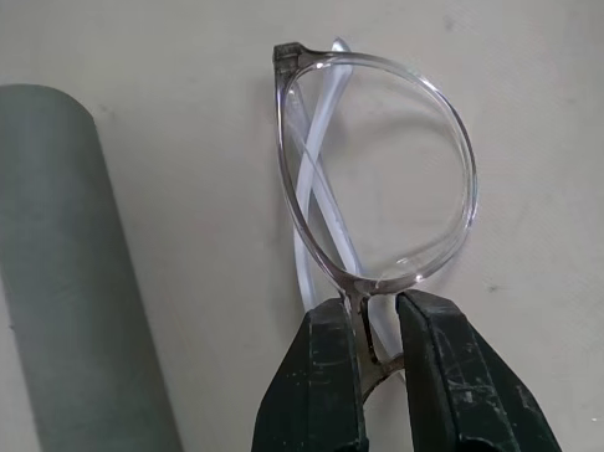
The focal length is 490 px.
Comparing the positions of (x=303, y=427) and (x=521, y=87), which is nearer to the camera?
(x=303, y=427)

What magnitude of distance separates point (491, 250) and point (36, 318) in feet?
0.35

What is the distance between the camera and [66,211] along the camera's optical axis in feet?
0.41

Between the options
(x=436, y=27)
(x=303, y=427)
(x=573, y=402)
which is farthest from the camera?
(x=436, y=27)

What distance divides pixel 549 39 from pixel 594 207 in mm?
44

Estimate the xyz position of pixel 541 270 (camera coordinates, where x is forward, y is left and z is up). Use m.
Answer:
(0.111, -0.056, -0.010)

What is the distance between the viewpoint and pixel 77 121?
13.7 cm

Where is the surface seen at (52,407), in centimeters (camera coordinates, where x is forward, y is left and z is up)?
(10.8, 5.6, -4.1)

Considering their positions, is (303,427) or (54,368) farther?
(54,368)

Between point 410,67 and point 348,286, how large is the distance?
0.193 ft

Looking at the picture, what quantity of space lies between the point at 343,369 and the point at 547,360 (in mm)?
62

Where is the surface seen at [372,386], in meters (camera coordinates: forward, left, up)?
(0.104, -0.015, -0.035)

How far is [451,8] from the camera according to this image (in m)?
0.13

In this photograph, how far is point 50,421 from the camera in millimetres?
108

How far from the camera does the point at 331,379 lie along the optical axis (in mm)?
70

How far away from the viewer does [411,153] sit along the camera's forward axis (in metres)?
0.12

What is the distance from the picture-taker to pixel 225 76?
0.465 ft

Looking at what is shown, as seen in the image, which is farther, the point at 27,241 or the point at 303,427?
the point at 27,241

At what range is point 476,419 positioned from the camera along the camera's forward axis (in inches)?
2.43

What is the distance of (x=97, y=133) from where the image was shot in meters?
0.15

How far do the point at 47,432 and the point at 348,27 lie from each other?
0.12 m

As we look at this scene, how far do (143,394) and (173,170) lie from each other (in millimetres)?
62

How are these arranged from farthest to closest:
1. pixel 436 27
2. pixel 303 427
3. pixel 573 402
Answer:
pixel 436 27 > pixel 573 402 > pixel 303 427
